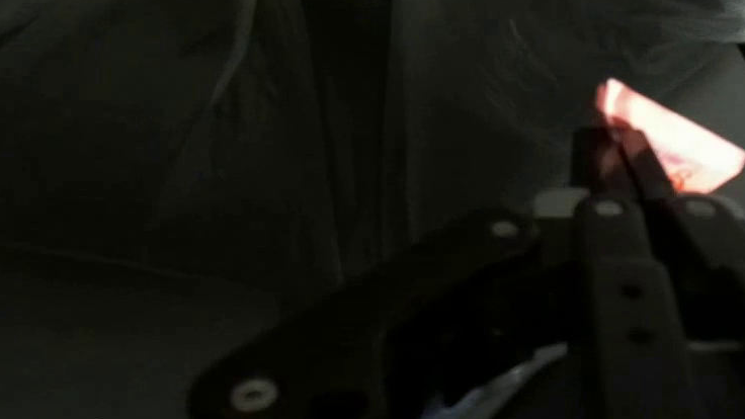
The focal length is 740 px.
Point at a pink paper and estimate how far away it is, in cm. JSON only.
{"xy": [692, 143], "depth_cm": 16.6}
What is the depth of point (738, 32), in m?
0.361
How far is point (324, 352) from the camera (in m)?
0.093
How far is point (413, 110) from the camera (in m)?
0.452
